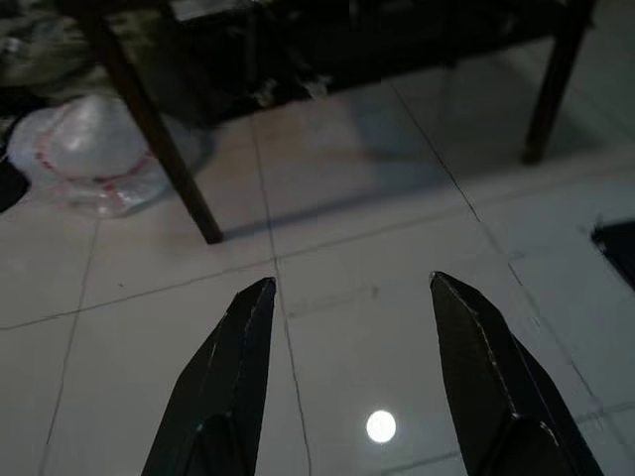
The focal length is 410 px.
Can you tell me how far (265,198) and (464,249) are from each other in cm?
58.4

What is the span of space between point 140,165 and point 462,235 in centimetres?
94.3

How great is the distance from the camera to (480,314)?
8.8 cm

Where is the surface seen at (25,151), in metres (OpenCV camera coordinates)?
(-0.869, -0.252, 1.184)

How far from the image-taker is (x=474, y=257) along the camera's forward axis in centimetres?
98.3

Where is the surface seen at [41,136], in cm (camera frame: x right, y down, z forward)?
(-80.6, -29.0, 116.1)

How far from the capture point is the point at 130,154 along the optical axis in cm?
116.2

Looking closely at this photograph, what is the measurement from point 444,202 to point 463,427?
3.527ft

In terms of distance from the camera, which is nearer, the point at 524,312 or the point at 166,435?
the point at 166,435

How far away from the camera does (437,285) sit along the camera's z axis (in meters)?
0.113

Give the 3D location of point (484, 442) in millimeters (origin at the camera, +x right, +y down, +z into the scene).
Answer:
(31, 40, 78)

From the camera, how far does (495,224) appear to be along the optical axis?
1034 millimetres

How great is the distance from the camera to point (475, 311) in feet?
0.290

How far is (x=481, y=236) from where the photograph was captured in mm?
1018

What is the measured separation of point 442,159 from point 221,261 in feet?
2.334

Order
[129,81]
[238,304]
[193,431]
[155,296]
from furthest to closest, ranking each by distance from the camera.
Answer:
[155,296] > [129,81] > [238,304] > [193,431]

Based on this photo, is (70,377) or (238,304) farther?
(70,377)

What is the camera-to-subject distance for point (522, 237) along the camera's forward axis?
0.999 metres

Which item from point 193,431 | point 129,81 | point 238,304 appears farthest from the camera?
point 129,81

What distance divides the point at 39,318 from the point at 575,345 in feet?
4.201

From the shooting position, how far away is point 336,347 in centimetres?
89.6

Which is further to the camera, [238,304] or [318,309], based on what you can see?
[318,309]

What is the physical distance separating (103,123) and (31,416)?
0.739 m
